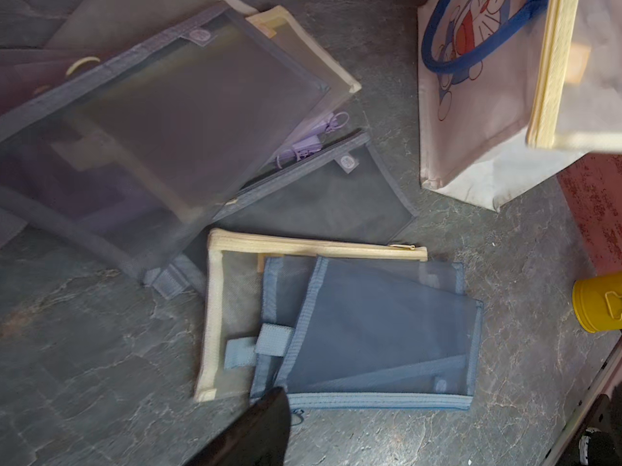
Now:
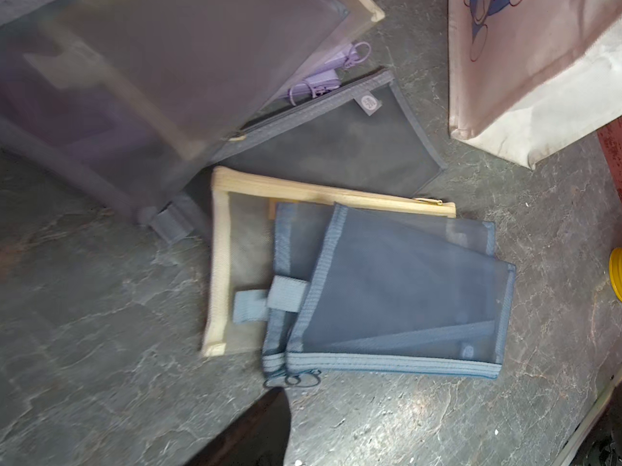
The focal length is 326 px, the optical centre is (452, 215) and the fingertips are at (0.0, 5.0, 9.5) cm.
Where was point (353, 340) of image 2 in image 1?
[334, 380]
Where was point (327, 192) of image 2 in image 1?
[310, 244]
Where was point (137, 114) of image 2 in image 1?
[143, 187]
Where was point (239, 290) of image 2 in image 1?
[230, 338]
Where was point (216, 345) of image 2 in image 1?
[208, 391]
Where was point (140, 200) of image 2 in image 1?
[145, 263]
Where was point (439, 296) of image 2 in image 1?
[413, 334]
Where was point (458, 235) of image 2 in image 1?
[430, 277]
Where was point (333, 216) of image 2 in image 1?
[315, 267]
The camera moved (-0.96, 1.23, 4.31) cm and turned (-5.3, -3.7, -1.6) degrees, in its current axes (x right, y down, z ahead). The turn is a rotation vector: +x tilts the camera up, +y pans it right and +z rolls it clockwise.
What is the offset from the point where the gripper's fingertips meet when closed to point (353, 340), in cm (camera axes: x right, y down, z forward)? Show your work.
Same point in image 1: (334, 380)
Lens distortion: small
With the camera's turn undone = (334, 380) rotated by (5.3, 3.7, 1.6) degrees = (358, 338)
Parallax in x = 358 - 353 = 5 px, too small to triangulate
Estimated depth ~ 25.6 cm
Right of the camera ~ -7.7 cm
Down from the camera ~ 9.2 cm
Offset = (right, down, depth) - fingertips = (-7.7, 9.2, 25.6) - (0.0, 5.0, 9.5) = (-7.7, 4.2, 16.1) cm
Between the fingers? no
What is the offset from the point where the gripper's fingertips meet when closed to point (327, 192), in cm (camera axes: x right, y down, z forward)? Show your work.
Same point in image 1: (310, 244)
Lens distortion: small, but non-square pixels can throw off triangulation
Estimated depth ~ 27.6 cm
Right of the camera ~ -10.5 cm
Down from the camera ~ -1.8 cm
Offset = (right, down, depth) - fingertips = (-10.5, -1.8, 27.6) - (0.0, 5.0, 9.5) = (-10.5, -6.8, 18.1) cm
Between the fingers? no
